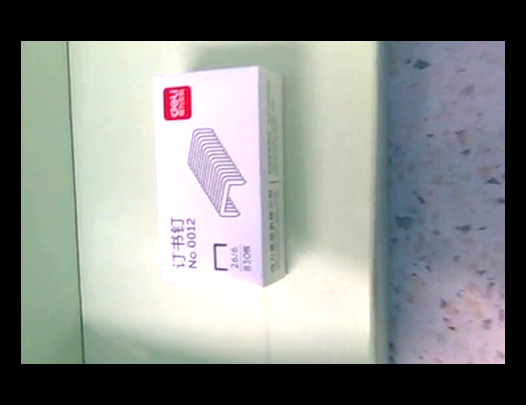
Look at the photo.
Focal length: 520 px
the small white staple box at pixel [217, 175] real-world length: 5.4 cm
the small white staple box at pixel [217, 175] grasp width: 3.3 cm
